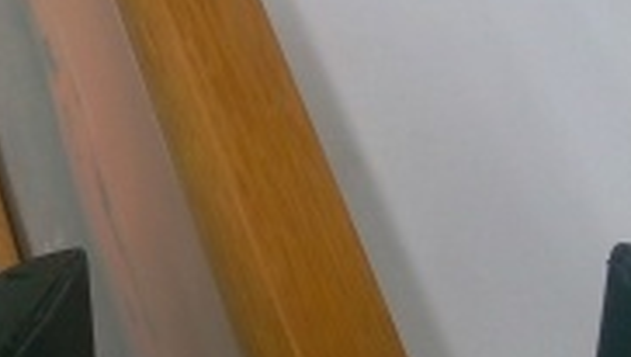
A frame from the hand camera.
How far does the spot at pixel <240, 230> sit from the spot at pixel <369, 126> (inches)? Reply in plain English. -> Straight-line distance, the spot at pixel <369, 126> to the spot at pixel <240, 230>: 5.6 inches.
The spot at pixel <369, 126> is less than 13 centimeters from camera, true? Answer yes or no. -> no
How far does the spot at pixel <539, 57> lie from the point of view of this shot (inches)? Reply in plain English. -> The distance between the lens and the spot at pixel <539, 57> is 10.1 inches.
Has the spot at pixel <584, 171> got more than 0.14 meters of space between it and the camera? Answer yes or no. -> yes
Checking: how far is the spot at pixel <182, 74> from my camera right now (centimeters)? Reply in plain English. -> Measured from the camera, the spot at pixel <182, 74> is 10.7 centimeters away.
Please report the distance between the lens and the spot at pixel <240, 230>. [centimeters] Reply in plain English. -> The spot at pixel <240, 230> lies at roughly 10.1 centimeters from the camera.
